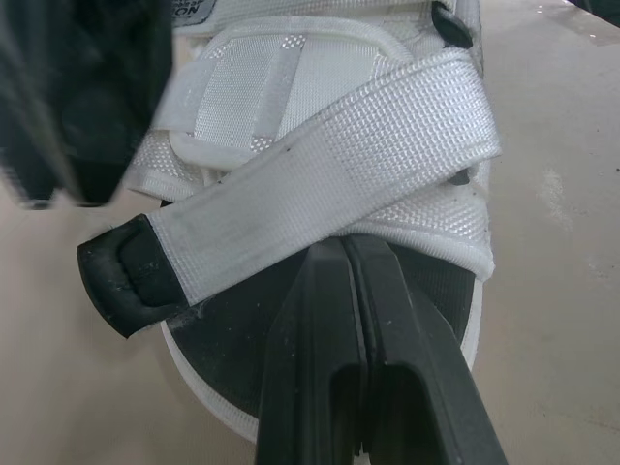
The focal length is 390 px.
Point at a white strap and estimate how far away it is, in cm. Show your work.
Position in the image: (414, 126)
Endpoints: (164, 251), (483, 93)
Apparent span = √((483 − 164)² + (251 − 93)²) = 356 px
True span ≈ 7.5 cm
Distance from the camera = focal length × true span / apparent span = 390 × 7.5 / 356 = 8.2 cm
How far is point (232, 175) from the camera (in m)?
0.081
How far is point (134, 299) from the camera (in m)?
0.081
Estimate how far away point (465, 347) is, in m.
0.094
